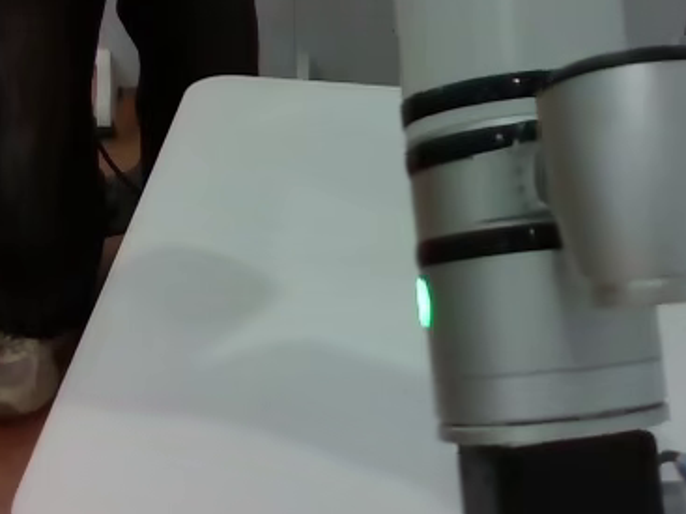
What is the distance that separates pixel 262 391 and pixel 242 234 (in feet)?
0.387

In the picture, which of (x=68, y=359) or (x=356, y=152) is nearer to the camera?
(x=356, y=152)

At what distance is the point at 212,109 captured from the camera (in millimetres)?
674

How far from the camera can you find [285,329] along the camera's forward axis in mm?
507

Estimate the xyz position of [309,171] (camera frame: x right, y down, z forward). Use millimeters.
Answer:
(-18, -47, 622)

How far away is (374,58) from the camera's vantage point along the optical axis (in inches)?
72.85

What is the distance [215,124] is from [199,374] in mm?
219

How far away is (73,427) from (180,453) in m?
0.044

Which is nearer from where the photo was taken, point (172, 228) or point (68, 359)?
point (172, 228)

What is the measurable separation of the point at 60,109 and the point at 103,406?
91.7cm

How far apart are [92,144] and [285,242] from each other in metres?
0.899

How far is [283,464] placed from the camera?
17.22 inches

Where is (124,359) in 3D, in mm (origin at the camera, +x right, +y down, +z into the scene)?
(-91, 43, 486)

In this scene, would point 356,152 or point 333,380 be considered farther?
point 356,152

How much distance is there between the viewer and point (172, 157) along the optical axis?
0.628 meters

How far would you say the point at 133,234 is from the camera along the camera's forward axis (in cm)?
56.4

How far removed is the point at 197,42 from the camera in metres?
1.362

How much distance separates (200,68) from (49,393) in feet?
1.448

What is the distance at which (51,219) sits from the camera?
4.550ft

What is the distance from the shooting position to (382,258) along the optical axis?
55.5 cm

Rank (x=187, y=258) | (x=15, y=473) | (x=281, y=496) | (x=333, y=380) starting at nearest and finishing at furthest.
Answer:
(x=281, y=496) → (x=333, y=380) → (x=187, y=258) → (x=15, y=473)

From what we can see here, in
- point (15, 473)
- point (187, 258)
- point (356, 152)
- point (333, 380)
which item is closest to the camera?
point (333, 380)

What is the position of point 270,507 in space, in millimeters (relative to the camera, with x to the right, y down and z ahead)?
(-26, 92, 420)
